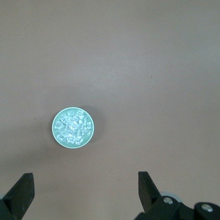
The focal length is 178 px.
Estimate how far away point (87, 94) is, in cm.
61.6
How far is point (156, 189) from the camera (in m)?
0.119
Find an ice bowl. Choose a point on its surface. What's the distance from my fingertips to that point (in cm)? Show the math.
Where the fingertips would meet: at (86, 175), depth ~ 16.4 cm
Ice bowl: at (73, 128), depth ~ 58.2 cm
Forward = object depth - fingertip depth = 58.2 - 16.4 = 41.8 cm
Right of the fingertips ~ -7.1 cm
Down from the fingertips ~ -0.3 cm
Straight-line distance = sqrt(forward**2 + right**2 + down**2) = sqrt(41.8**2 + (-7.1)**2 + (-0.3)**2) = 42.4 cm
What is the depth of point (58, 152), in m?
0.626
